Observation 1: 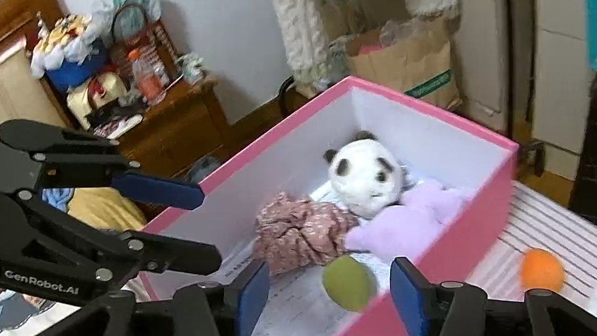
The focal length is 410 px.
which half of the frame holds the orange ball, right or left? Right.
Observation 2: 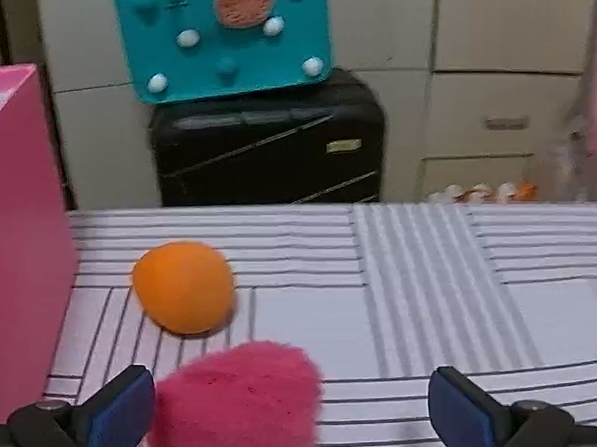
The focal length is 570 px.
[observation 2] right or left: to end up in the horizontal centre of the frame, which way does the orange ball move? Right.
